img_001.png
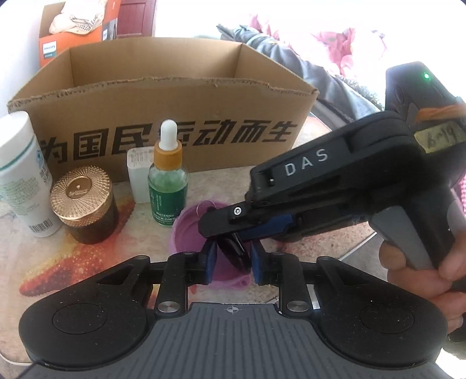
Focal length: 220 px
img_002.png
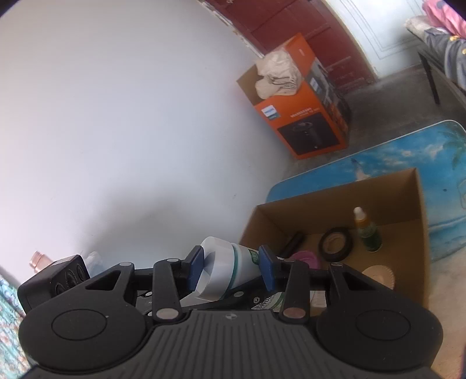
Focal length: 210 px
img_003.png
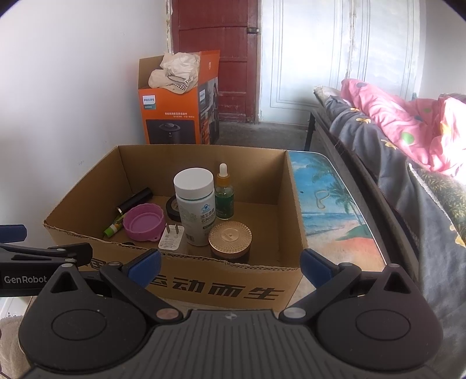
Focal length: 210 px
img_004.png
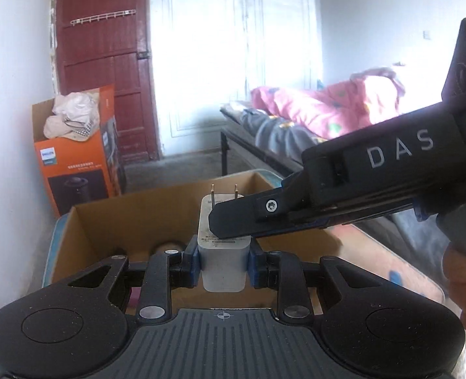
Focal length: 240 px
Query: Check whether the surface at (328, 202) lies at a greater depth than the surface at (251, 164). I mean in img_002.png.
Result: no
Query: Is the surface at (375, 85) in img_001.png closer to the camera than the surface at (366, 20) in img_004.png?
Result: yes
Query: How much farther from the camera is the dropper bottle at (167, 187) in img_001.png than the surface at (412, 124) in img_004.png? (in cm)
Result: 10.1
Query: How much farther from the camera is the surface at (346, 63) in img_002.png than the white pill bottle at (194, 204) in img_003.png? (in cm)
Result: 109.6
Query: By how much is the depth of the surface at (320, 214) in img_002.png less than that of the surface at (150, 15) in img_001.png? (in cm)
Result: 93.0
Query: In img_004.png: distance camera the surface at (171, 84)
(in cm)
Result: 181.6
